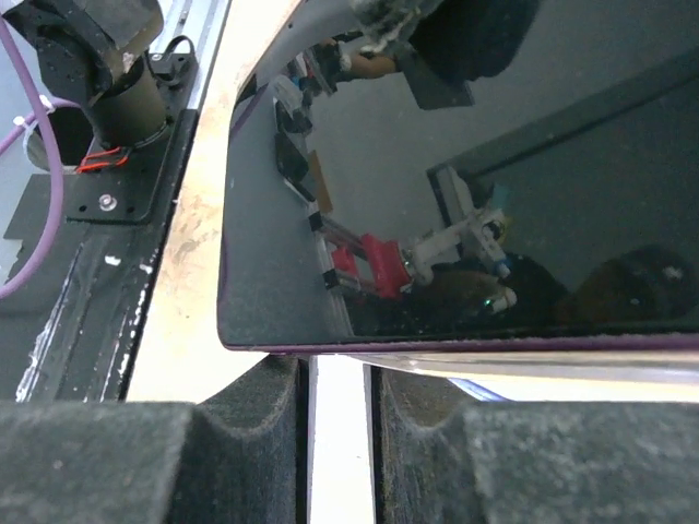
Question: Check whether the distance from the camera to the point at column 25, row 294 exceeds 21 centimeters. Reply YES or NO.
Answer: YES

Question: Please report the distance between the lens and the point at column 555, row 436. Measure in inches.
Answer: around 1.3 inches

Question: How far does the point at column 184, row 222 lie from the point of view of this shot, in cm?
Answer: around 38.4 centimeters

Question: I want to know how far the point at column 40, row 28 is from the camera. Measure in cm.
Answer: around 30.5 centimeters

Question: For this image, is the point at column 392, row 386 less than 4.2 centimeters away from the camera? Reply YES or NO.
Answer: NO

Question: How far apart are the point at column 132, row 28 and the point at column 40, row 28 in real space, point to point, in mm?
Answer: around 55 millimeters

